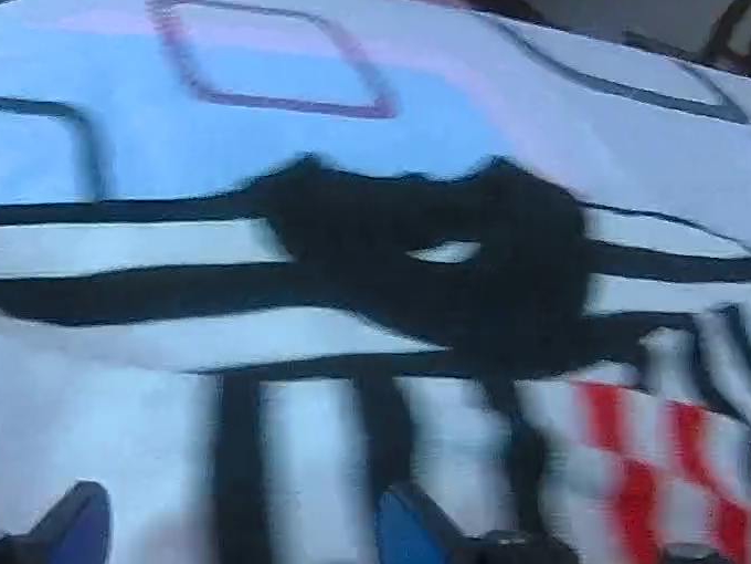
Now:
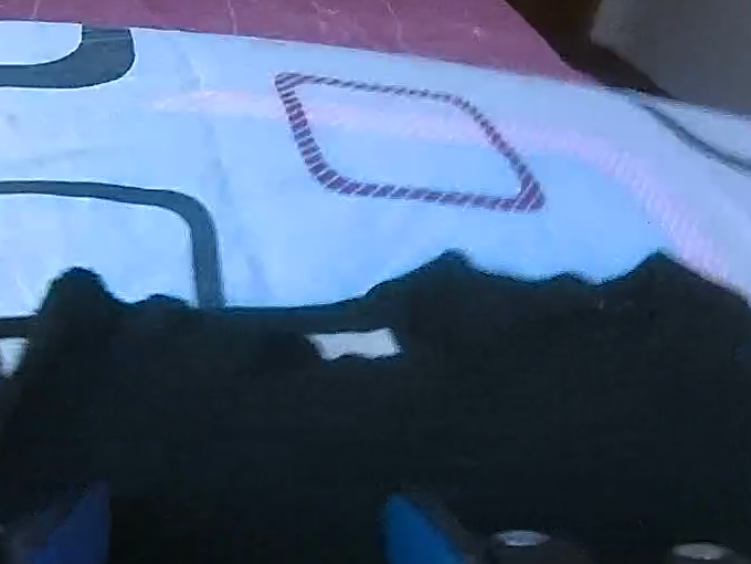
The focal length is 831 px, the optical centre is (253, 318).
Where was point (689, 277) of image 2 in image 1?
[528, 179]
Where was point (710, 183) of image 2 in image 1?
[558, 97]
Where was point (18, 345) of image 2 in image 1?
out of view
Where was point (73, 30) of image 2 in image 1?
out of view
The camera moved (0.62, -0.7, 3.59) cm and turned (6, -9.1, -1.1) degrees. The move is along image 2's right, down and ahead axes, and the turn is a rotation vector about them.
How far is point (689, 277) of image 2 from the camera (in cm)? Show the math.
Match in image 1: (528, 179)
Lens distortion: too large to triangulate
Estimated depth ≈ 28.4 cm
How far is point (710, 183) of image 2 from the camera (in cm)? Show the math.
Match in image 1: (558, 97)
Lens distortion: too large to triangulate
Estimated depth ≈ 38.7 cm
